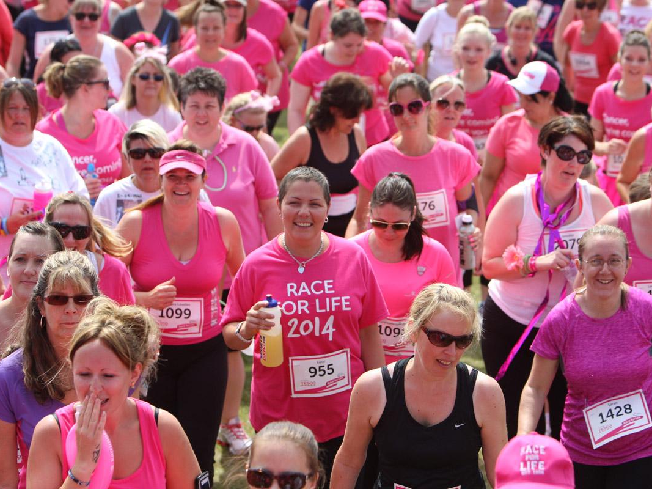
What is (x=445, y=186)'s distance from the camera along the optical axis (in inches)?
468

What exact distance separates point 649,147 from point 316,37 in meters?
8.92

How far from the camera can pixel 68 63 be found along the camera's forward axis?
14.0 m

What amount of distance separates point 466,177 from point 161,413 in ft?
17.6

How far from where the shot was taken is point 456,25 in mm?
20601

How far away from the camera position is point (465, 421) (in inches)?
297

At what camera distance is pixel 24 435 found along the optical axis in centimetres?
728

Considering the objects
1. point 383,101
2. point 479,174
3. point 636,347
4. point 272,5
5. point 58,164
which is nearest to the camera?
point 636,347

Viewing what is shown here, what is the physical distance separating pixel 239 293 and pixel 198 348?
1243 millimetres

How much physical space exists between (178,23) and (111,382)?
13348 millimetres

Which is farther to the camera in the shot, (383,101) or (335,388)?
(383,101)

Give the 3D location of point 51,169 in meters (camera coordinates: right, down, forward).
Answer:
(-1.60, -0.44, 12.02)

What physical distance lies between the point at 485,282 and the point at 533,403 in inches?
265

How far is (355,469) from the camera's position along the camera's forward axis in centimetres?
783

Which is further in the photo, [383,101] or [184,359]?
[383,101]

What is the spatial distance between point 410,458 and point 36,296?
1512 mm

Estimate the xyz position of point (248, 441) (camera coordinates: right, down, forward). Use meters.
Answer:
(-0.46, 1.16, 12.18)

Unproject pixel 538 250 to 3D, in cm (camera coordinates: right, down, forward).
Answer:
(106, 3, 1036)

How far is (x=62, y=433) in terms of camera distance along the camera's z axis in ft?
21.7

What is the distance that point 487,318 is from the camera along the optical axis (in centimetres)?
1076

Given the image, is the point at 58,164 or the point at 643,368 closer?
the point at 643,368

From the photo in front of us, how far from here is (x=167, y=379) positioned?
33.5 feet

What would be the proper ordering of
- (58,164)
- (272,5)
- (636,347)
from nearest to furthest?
(636,347) → (58,164) → (272,5)
